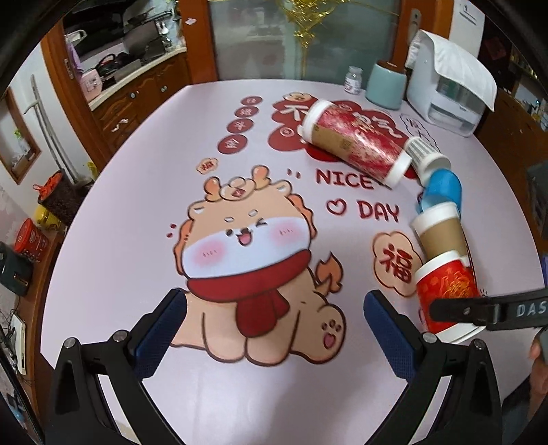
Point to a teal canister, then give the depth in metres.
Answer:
[385, 86], 0.411 metres

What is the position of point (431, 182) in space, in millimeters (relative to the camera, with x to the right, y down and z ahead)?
(248, -79, 255)

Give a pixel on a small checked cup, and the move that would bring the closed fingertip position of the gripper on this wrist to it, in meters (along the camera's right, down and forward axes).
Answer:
(423, 154), offset (0.259, -0.169, 0.145)

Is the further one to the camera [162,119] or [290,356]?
[162,119]

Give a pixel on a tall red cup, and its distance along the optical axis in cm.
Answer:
[356, 140], 27.0 cm

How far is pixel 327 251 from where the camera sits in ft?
0.810

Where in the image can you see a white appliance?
(449,82)

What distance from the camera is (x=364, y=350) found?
184mm

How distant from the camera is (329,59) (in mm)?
516

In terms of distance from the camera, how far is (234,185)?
303 mm

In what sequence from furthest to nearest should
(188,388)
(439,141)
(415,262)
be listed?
(439,141) > (415,262) > (188,388)

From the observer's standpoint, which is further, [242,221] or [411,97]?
[411,97]

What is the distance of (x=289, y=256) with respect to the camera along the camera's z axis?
0.245 metres

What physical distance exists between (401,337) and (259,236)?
0.681ft

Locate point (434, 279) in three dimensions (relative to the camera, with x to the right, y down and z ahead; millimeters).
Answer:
(134, 39, 133)

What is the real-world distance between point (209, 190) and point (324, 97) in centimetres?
43.4

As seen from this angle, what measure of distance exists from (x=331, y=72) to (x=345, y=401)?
0.846 meters

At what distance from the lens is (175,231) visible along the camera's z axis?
0.868ft

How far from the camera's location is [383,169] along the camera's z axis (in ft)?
0.871

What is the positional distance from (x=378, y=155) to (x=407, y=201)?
93mm

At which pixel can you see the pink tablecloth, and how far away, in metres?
(137,205), 0.290 metres

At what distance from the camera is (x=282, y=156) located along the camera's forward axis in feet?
1.105
